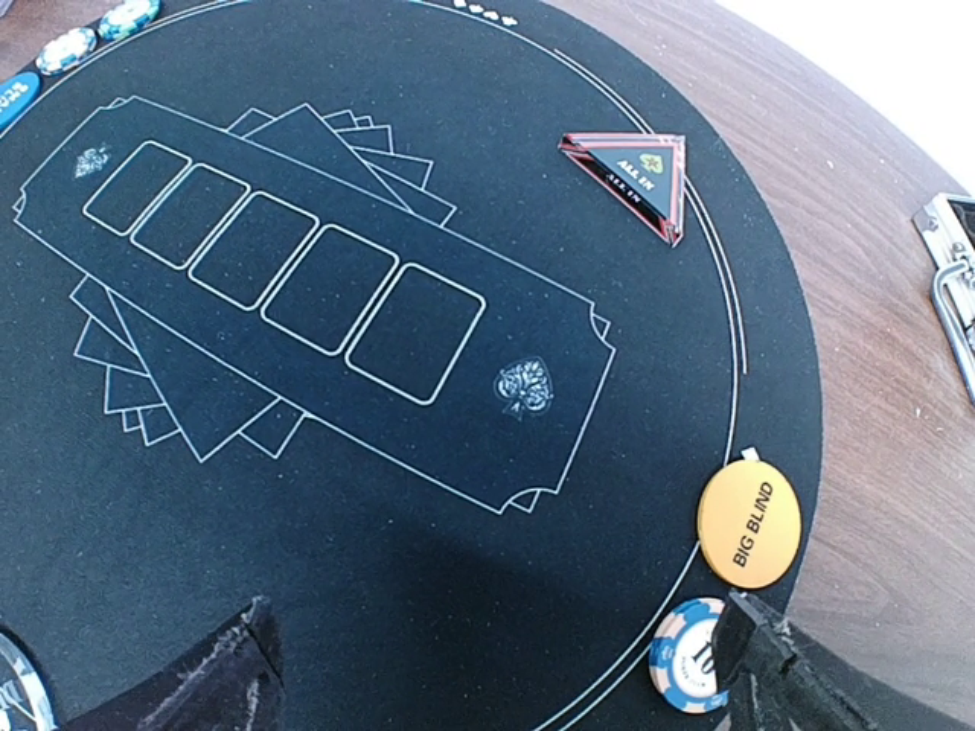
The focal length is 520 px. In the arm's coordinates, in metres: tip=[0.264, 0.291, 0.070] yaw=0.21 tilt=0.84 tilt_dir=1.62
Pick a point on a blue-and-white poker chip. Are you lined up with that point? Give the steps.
Blue-and-white poker chip: at (681, 661)
Where the gripper would land if lowered vertically: (470, 616)
Error right in the image ~ 0.069 m
Error up in the image ~ -0.021 m
Image right, in the arm's axes = (cos(yaw), sin(yaw)) = (cos(0.21), sin(0.21)) = (0.978, 0.208)
Image up, in the arm's axes = (-sin(yaw), cos(yaw)) = (-0.208, 0.978)
Move = error right * image right + error up * image up = 0.069 * (0.978, 0.208) + (-0.021) * (-0.208, 0.978) = (0.072, -0.006) m
Goal = tip + move = (0.264, 0.291) + (0.072, -0.006) = (0.336, 0.285) m
Length of the move = sqrt(0.072**2 + (-0.006)**2) = 0.072 m
Lined up (within 0.02 m)? 0.072 >= 0.02, so no
